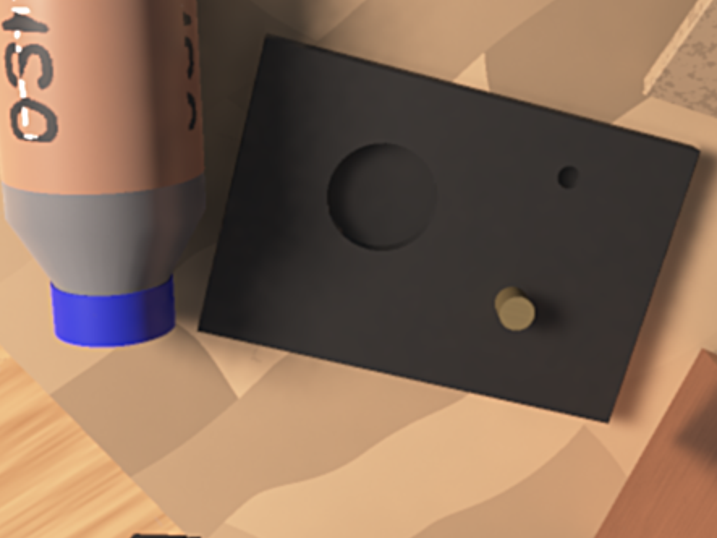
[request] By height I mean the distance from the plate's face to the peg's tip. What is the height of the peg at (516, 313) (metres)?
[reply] 0.009
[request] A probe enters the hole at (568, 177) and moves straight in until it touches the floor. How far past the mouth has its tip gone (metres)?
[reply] 0.003
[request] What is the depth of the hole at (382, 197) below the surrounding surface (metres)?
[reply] 0.006
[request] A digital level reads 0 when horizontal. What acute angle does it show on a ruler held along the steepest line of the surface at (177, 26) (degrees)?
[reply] 61
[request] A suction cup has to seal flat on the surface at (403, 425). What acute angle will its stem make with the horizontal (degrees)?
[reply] 90
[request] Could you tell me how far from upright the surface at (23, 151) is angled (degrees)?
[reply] 54
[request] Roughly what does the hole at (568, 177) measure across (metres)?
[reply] 0.006
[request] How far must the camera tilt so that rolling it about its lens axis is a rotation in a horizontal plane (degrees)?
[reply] 17
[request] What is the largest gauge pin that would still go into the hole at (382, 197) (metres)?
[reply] 0.029
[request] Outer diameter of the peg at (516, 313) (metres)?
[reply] 0.009
